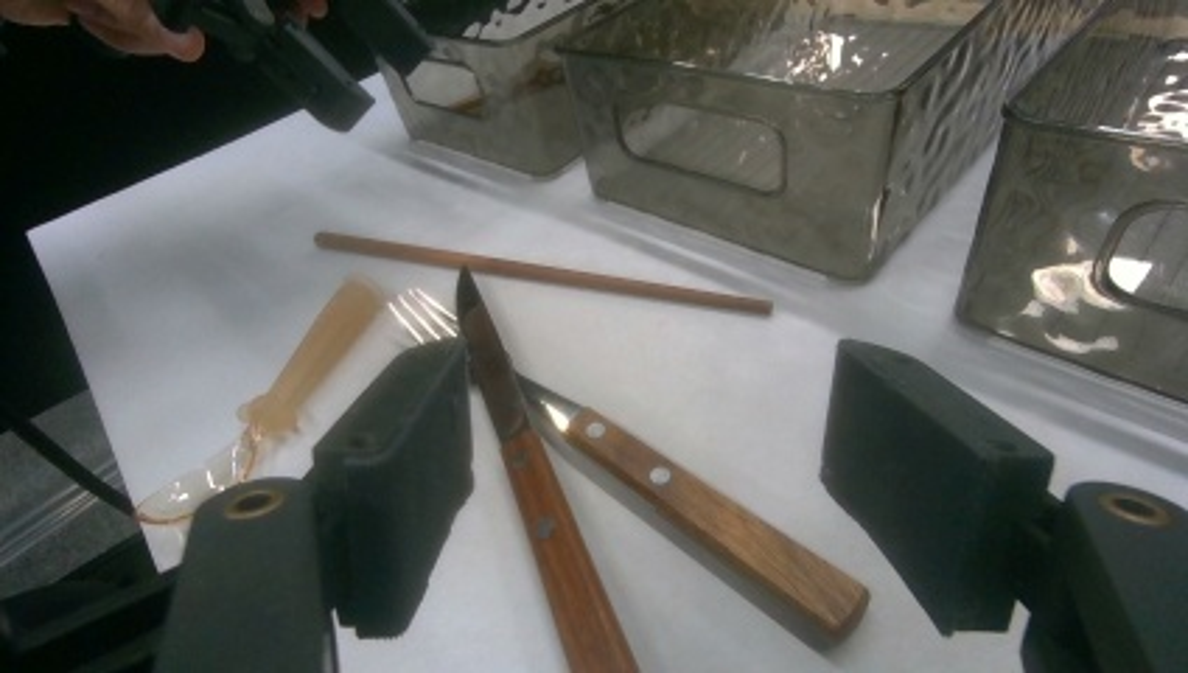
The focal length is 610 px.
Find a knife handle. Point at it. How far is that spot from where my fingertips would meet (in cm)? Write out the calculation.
Where the fingertips would meet: pixel (641, 372), depth ≈ 11.2 cm
Knife handle: pixel (819, 595), depth ≈ 14.7 cm
Ahead = object depth − fingertip depth = 14.7 − 11.2 = 3.5 cm
Right of the fingertips ≈ 4.6 cm
Down from the fingertips ≈ 5.6 cm
Total distance = √(ahead² + right² + down²) = √(3.5² + 4.6² + 5.6²) = 8.0 cm
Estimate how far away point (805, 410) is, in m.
0.199
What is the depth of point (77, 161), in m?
0.804
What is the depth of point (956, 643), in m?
0.143
